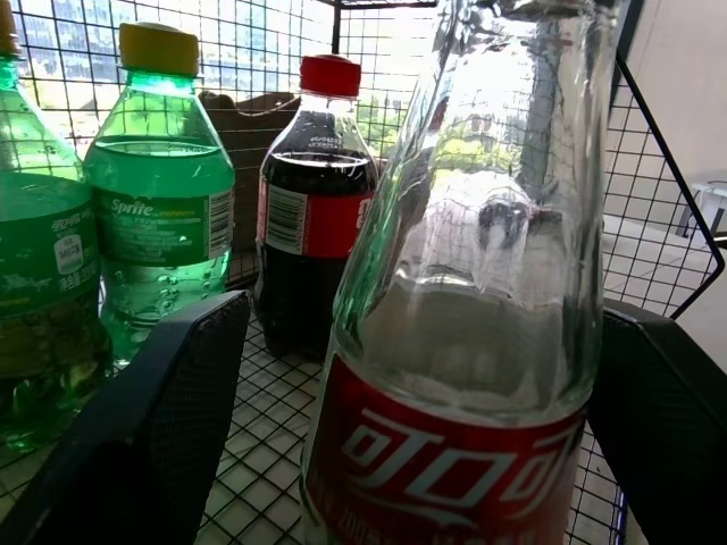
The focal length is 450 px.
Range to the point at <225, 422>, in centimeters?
Somewhere near 8.2 centimeters.
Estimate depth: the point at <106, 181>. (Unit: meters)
0.173 meters.
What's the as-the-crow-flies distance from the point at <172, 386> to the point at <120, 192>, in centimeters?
My estimate is 14.0 centimeters.
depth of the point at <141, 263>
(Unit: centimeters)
Close to 18.5 centimeters.
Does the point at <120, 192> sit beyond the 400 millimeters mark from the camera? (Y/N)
N.
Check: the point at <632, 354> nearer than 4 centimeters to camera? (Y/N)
N.
